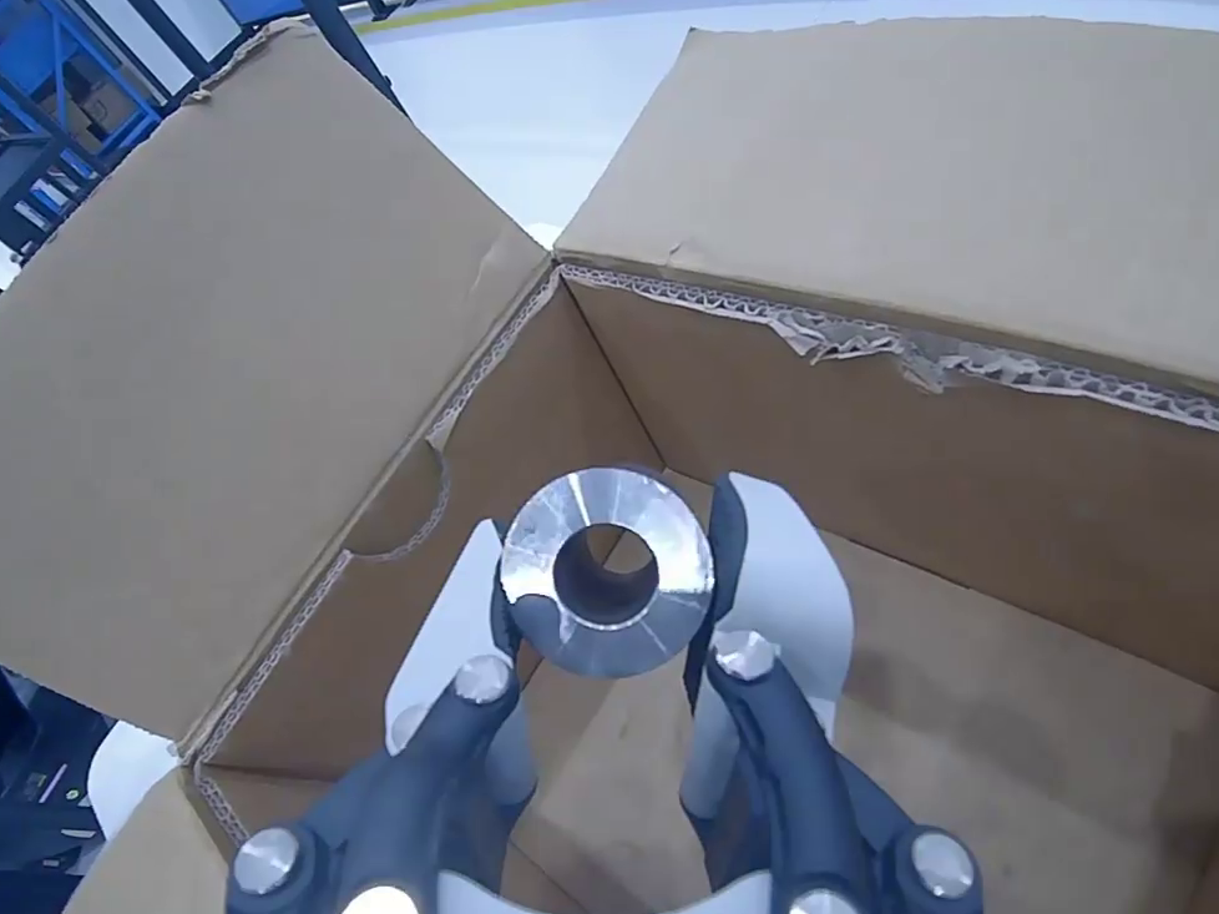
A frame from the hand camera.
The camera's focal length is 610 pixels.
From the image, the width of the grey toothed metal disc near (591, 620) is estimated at 3.7 cm.
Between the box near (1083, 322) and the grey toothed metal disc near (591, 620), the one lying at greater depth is the box.
